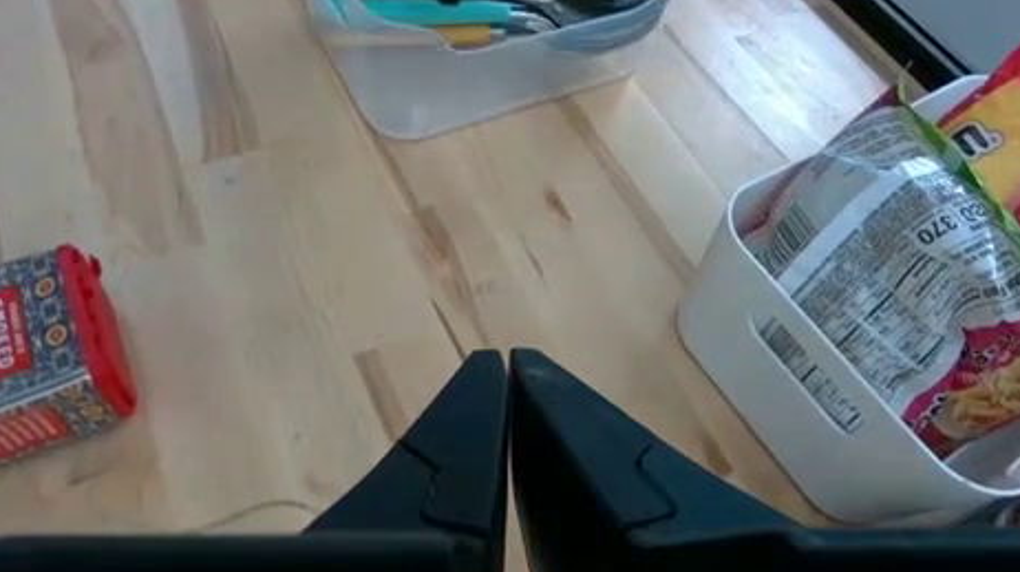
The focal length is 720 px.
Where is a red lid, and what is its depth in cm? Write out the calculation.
Position in the image: (80, 268)
Edge pixels: (73, 245), (121, 415)
Size in pixels = √((121 - 73)² + (415 - 245)²) = 177 px
Actual size ≈ 7.0 cm
Depth = focal length · actual size / size in pixels = 720 · 7.0 / 177 = 28.5 cm
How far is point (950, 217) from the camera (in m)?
0.23
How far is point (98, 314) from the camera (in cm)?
27.3
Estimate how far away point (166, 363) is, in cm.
30.7
